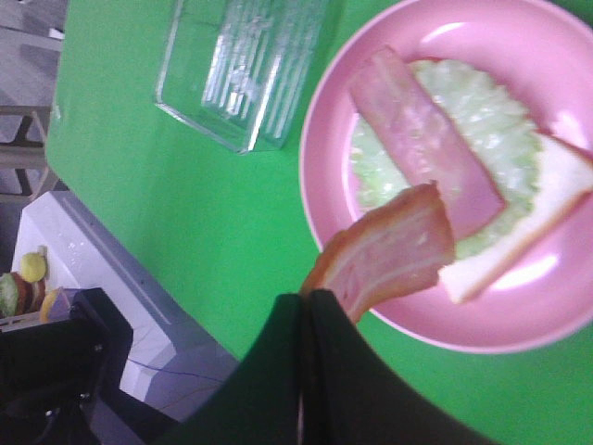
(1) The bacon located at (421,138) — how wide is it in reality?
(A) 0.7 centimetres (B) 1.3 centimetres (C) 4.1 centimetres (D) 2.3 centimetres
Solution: (C) 4.1 centimetres
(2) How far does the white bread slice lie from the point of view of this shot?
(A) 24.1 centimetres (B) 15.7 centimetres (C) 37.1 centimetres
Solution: (A) 24.1 centimetres
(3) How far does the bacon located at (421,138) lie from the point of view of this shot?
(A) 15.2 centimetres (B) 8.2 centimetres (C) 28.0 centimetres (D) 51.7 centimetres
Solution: (C) 28.0 centimetres
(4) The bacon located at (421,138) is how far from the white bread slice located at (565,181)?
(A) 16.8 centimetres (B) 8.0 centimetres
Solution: (B) 8.0 centimetres
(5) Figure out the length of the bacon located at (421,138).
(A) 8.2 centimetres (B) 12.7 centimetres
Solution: (B) 12.7 centimetres
